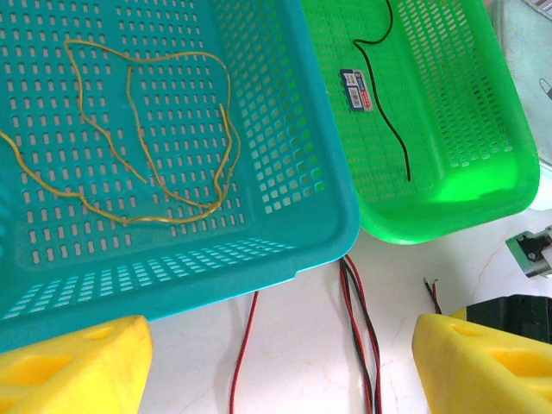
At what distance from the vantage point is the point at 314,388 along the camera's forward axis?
308mm

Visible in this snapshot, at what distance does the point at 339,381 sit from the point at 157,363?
16.8 cm

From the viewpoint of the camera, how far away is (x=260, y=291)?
30.8 cm

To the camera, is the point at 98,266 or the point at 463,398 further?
the point at 98,266

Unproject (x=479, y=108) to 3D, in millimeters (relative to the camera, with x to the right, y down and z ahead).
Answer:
(239, -115, 394)

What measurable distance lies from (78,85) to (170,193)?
0.389ft

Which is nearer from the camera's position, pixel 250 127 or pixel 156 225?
pixel 156 225

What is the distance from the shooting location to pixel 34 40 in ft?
0.900

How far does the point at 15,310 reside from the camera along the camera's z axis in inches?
6.82

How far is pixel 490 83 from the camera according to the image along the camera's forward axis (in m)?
0.384

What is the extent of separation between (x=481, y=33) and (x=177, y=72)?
1.129 feet

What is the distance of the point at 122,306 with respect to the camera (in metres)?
0.169

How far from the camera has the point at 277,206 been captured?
0.298m

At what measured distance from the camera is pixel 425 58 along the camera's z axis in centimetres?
43.7

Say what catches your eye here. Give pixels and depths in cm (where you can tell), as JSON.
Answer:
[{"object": "teal basket", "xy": [172, 285], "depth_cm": 18.5}, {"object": "yellow cable", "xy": [230, 148]}]

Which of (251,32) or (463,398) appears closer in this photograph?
(463,398)

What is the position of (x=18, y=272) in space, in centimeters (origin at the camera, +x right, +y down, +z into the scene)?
(-18.0, 4.6, 23.4)

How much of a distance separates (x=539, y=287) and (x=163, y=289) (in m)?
0.524
